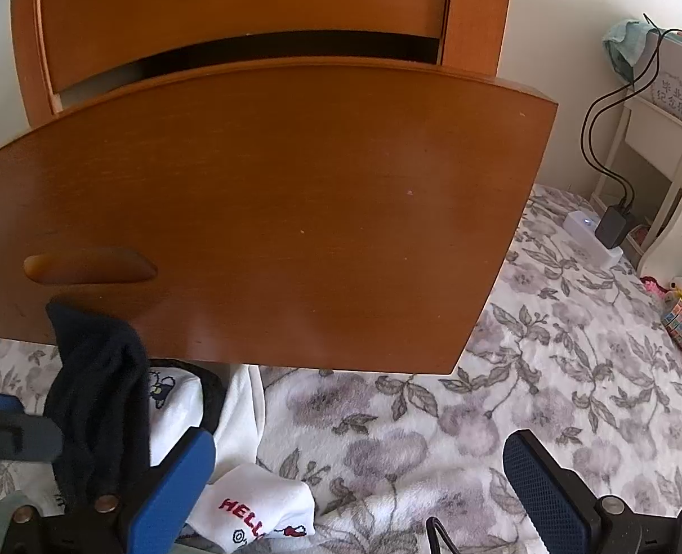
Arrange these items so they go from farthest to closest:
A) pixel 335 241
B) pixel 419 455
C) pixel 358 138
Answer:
pixel 419 455
pixel 335 241
pixel 358 138

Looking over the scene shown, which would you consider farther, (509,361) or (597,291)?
(597,291)

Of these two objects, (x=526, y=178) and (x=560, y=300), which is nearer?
(x=526, y=178)

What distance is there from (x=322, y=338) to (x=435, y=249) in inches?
2.74

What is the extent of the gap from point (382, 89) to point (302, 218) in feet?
0.167

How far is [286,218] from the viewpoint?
117 millimetres

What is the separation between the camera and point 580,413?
10.75 inches

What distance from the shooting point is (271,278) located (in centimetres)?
13.6

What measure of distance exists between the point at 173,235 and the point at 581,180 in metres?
0.808

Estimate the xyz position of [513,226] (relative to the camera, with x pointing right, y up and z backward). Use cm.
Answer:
(6.0, 1.9, -11.1)

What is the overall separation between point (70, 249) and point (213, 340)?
8.9cm

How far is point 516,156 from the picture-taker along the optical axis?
0.093 metres

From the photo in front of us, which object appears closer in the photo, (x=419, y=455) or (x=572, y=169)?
(x=419, y=455)

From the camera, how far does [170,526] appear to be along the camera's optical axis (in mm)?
66

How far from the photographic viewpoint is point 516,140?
9.0 cm

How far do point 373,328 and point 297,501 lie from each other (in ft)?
0.420

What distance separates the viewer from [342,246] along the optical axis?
4.88 inches

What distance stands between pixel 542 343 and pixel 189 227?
36.9 centimetres

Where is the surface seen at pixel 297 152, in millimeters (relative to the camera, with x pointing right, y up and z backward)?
(-13, 38, -100)

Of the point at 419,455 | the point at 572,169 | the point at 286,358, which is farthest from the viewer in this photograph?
the point at 572,169

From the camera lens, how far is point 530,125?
8.6 centimetres

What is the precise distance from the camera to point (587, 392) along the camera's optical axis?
0.955ft

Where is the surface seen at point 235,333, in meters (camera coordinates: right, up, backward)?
(-0.051, -0.026, -0.161)
